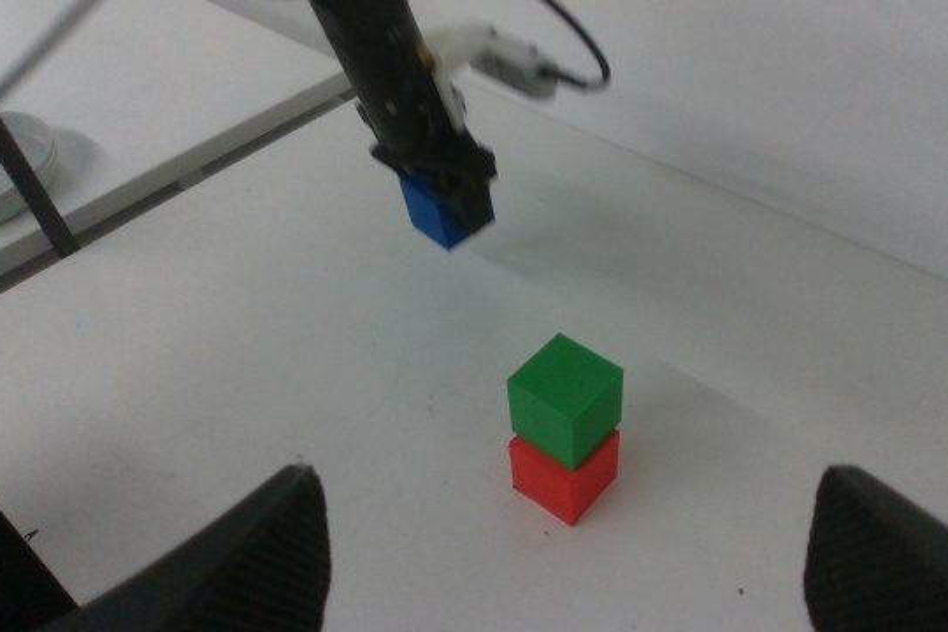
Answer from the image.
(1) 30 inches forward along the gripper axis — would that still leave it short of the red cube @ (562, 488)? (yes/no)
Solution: No
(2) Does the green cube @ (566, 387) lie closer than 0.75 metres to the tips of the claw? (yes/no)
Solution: Yes
